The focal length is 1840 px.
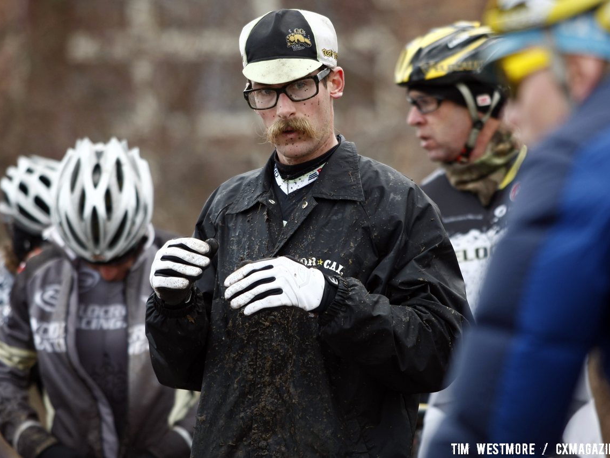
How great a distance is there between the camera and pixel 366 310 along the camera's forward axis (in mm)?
6531

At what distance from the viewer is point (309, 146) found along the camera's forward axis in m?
7.50

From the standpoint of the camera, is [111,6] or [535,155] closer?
[535,155]

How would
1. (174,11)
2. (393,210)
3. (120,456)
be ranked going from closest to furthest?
(393,210) → (120,456) → (174,11)

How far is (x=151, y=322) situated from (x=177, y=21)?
89.6 ft

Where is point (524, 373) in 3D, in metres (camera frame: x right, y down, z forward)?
(0.48, 0.31, 4.01)

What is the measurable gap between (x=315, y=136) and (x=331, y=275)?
1013 mm

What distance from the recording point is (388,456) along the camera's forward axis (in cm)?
682

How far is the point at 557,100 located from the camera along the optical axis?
167 inches

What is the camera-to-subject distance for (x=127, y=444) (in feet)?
33.6

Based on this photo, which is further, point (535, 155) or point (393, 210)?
point (393, 210)

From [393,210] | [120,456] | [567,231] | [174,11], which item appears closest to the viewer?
[567,231]

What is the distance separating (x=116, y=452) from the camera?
33.6 feet

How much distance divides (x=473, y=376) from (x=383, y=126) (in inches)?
1081

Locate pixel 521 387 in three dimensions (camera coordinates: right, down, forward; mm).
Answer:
(474, 347, 4041)

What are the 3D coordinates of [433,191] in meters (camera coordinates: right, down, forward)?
(0.77, -0.22, 11.11)

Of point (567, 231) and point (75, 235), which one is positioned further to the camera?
point (75, 235)

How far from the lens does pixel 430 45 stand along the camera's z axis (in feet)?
38.1

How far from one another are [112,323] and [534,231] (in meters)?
6.71

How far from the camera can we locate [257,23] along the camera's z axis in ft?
25.1

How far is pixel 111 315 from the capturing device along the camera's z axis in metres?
10.6

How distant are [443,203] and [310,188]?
140 inches

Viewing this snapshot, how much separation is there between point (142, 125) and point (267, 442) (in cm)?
2578
